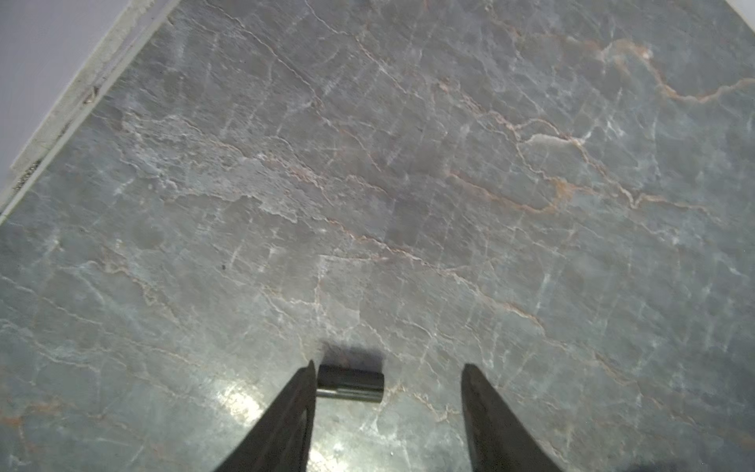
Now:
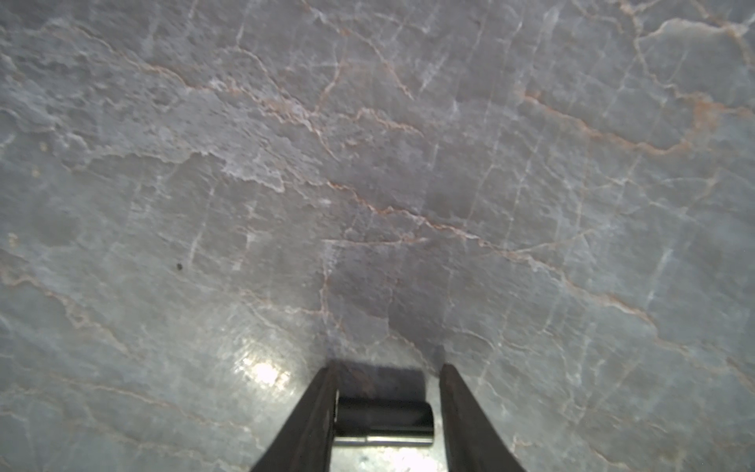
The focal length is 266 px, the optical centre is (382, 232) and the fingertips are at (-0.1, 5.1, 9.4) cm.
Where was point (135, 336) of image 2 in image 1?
[186, 313]
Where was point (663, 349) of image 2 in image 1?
[550, 345]
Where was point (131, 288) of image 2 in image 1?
[189, 280]
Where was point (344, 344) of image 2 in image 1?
[328, 327]
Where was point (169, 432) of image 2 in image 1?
[199, 387]
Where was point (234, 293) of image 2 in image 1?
[257, 287]
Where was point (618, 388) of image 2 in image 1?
[520, 372]
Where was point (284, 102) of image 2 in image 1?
[302, 169]
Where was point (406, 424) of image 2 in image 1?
[367, 384]
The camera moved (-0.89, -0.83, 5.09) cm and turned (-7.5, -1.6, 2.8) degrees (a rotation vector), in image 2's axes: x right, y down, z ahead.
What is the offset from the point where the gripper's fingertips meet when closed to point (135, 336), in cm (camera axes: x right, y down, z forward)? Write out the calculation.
Same point in image 1: (186, 313)
Lens distortion: small
Corrected for the turn = (186, 313) rotated by (7.5, 1.6, -2.8) degrees = (206, 284)
Parallax in x = 206 - 135 = 71 px
Pixels from centre = 206 - 382 = -176 px
Depth = (focal length * move right - pixels from centre * move ahead) / parallax = (266 * (-0.89) - (-176) * 5.09) / 71 = (-236.74 - (-895.84)) / 71 = 659.1 / 71 = 9.3 cm
Right of the camera: about -8.7 cm
Down from the camera: about 3.4 cm
Offset = (right, down, depth) - fingertips = (-8.7, 3.4, 9.3) - (-0.1, 5.1, 9.4) = (-8.6, -1.7, -0.1) cm
Is that point where the fingertips would close? no
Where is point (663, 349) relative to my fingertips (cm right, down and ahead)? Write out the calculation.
Same point in image 1: (550, 345)
Lens distortion: small
Corrected for the turn = (550, 345) rotated by (7.5, 1.6, -2.8) degrees = (557, 299)
Parallax in x = 557 - 663 = -106 px
Pixels from centre = 557 - 382 = 175 px
Depth = (focal length * move right - pixels from centre * move ahead) / parallax = (266 * (-0.89) - 175 * 5.09) / (-106) = (-236.74 - 890.75) / (-106) = -1127.49 / (-106) = 10.6 cm
Right of the camera: about 11.2 cm
Down from the camera: about 4.5 cm
Offset = (right, down, depth) - fingertips = (11.2, 4.5, 10.6) - (-0.1, 5.1, 9.4) = (11.3, -0.6, 1.2) cm
Is that point where the fingertips would close? no
